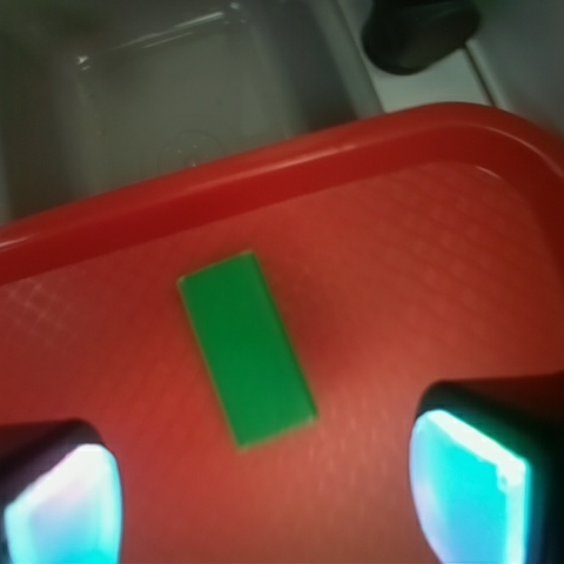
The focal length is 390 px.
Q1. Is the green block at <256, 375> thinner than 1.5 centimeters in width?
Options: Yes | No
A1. No

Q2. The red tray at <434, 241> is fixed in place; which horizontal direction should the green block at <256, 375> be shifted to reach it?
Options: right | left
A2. right

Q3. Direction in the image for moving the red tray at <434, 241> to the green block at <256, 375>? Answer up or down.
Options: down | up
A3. down

